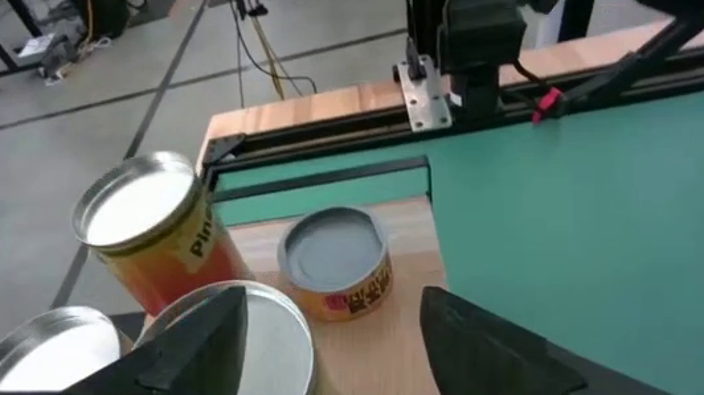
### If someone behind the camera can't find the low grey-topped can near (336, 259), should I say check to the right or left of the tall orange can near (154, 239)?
Right

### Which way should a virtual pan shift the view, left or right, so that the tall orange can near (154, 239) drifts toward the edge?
Right

